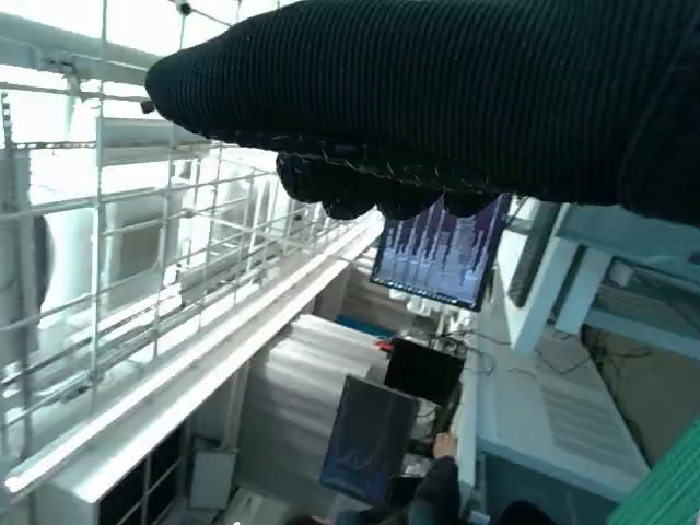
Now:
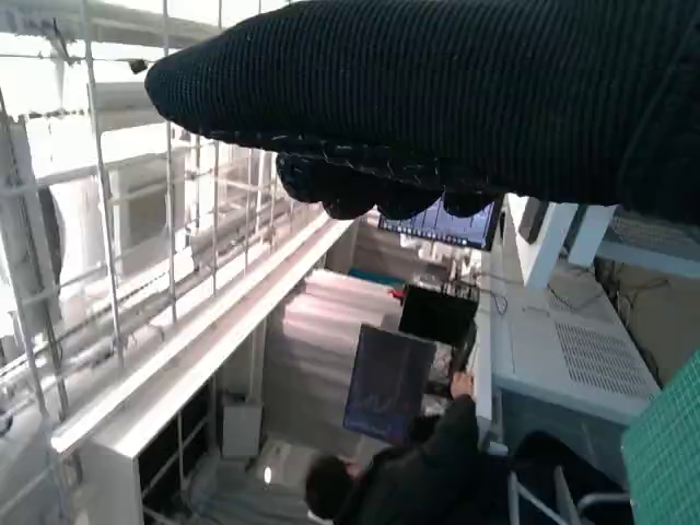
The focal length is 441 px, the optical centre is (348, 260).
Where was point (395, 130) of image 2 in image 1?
on the gripper
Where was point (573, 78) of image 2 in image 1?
on the gripper
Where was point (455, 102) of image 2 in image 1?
on the gripper
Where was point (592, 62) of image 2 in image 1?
on the gripper
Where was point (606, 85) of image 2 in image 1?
on the gripper
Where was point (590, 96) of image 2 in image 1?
on the gripper
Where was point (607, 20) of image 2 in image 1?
on the gripper
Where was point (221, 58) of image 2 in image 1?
on the gripper
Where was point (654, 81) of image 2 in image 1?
on the gripper
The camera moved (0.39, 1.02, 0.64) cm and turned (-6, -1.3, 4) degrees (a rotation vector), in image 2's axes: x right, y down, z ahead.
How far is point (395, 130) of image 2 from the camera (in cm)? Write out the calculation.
In image 1: it moves with the camera, so can't triangulate
Depth by eye ≈ 6.6 cm
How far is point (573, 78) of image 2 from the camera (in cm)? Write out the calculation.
In image 1: it moves with the camera, so can't triangulate
Depth by eye ≈ 5.6 cm
